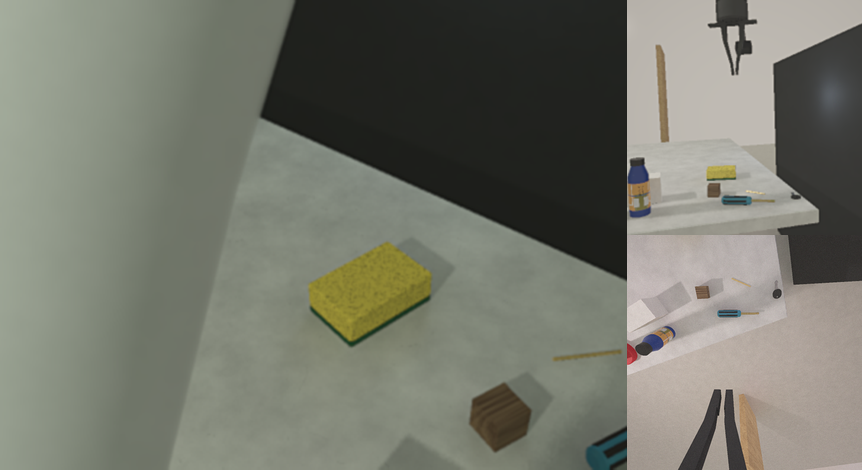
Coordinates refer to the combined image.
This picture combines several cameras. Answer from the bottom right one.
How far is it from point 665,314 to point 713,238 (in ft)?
0.725

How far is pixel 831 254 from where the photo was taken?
20.03 inches

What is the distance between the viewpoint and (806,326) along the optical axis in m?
1.077

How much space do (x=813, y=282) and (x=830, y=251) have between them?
16.9 cm

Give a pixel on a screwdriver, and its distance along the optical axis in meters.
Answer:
(732, 313), 0.316 meters

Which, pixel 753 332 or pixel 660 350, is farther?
pixel 753 332

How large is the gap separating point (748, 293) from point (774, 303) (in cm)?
8.2

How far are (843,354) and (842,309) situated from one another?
1.628 ft

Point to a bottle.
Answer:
[655, 340]

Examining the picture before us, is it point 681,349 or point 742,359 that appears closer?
point 681,349

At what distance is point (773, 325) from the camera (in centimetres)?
104.1

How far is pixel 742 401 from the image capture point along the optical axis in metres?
1.372

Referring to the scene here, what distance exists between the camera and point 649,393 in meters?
1.357

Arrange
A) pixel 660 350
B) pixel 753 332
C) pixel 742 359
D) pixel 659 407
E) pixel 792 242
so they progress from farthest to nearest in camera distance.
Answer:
1. pixel 659 407
2. pixel 742 359
3. pixel 753 332
4. pixel 792 242
5. pixel 660 350

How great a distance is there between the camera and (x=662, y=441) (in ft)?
6.474

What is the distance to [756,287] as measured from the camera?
30.6 centimetres

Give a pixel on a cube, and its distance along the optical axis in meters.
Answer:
(702,292), 0.275 meters

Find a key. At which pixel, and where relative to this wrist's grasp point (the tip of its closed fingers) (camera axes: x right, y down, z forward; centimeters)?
[777,291], offset (10.2, -19.9, 22.6)

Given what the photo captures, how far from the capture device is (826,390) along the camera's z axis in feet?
5.058

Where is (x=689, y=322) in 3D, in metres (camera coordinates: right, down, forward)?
(-0.171, -0.094, 0.335)

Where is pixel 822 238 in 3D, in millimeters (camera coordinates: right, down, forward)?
(338, -502, 521)

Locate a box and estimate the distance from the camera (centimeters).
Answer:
[641,314], 25.6 centimeters
